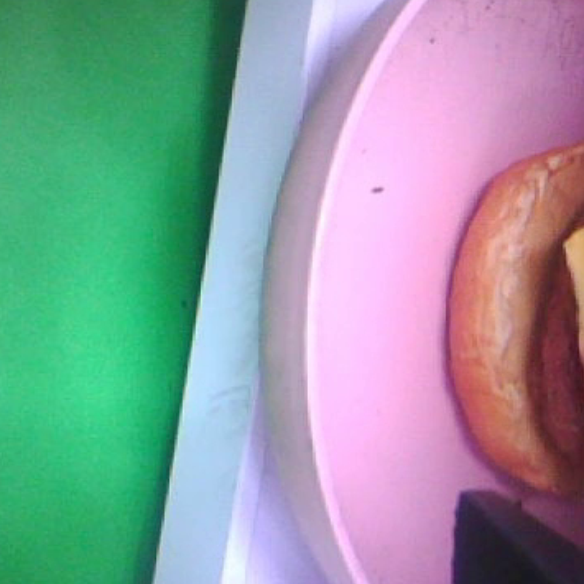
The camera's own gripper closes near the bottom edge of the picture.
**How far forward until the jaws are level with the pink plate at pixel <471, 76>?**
roughly 5.1 inches

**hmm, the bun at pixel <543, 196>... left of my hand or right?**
right

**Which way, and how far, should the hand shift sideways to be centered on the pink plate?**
right 2.9 inches

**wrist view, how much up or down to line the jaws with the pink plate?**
up 2.4 inches

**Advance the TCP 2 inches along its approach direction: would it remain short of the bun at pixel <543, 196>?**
yes

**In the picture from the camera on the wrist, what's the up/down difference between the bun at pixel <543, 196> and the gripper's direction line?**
up 1.2 inches

